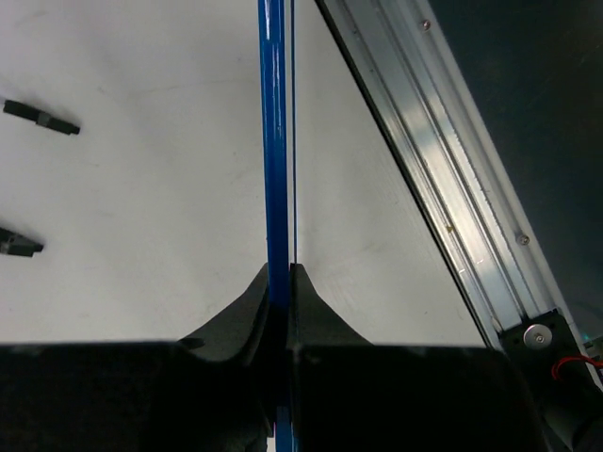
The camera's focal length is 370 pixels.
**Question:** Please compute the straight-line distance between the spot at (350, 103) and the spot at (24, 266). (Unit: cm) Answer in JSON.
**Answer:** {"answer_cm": 42.1}

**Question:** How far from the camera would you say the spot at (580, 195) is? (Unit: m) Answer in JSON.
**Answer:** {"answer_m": 0.376}

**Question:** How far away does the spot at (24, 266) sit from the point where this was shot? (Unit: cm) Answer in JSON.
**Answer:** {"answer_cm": 43.6}

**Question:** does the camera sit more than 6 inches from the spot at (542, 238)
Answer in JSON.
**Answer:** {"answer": true}

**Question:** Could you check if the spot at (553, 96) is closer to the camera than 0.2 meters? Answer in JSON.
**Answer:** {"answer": false}

